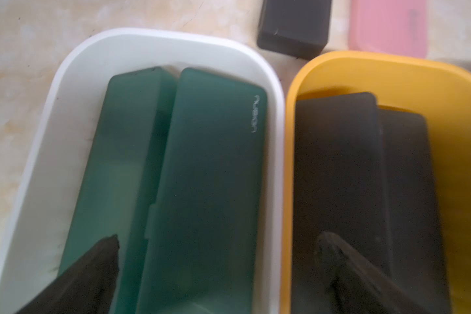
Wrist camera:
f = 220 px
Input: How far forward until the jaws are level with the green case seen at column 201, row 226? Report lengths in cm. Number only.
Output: 3.7
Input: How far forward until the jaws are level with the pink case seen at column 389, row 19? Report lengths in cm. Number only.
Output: 20.3
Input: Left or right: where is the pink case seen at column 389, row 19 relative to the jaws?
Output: right
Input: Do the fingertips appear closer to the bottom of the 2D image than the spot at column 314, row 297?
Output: no
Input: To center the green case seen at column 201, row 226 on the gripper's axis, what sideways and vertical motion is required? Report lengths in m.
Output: left by 0.014 / down by 0.026
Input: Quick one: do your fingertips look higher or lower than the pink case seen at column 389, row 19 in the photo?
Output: lower
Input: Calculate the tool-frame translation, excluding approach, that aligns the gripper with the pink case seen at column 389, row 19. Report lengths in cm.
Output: right by 18.3 / up by 8.1
